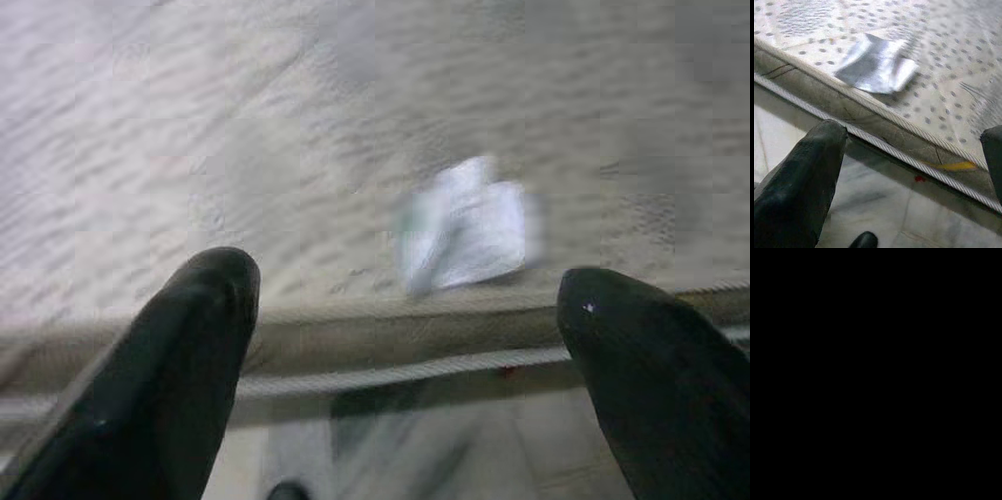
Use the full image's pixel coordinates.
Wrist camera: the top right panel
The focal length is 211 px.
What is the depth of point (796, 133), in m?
0.69
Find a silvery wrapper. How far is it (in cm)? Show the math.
Pixel: (875, 63)
Edge pixels: (851, 48), (908, 80)
Apparent size = sqrt((908 - 851)^2 + (80 - 48)^2) = 65 px
Physical size: about 9.7 cm
Depth = focal length * physical size / apparent size = 211 * 9.7 / 65 = 31.5 cm
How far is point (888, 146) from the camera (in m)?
0.34
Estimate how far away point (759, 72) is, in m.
0.34
